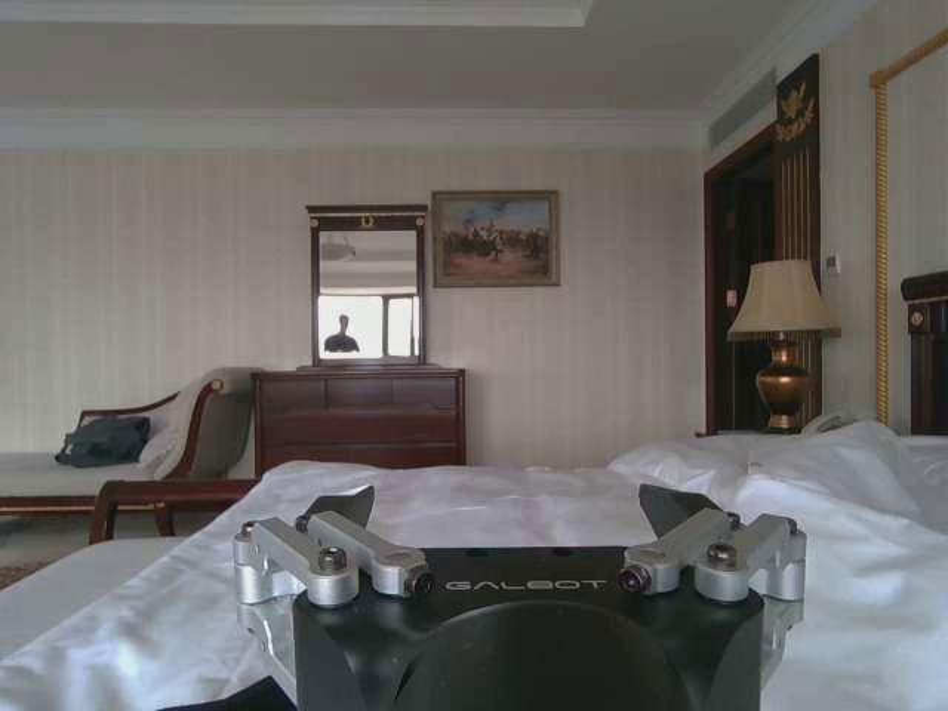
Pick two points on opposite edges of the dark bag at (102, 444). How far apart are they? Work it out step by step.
True size ≈ 25.7 cm
Opposite edges: (102, 418), (102, 465)
Size in the image = 465 − 418 = 47 px
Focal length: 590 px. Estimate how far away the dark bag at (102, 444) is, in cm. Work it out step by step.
Depth = focal length × true size / size in the image = 590 × 25.7 / 47 = 322.6 cm
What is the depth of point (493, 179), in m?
3.691
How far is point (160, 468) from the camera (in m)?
2.922
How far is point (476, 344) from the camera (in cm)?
369.6
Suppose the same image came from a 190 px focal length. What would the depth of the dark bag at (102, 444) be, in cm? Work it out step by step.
Depth = focal length × true size / size in the image = 190 × 25.7 / 47 = 103.9 cm
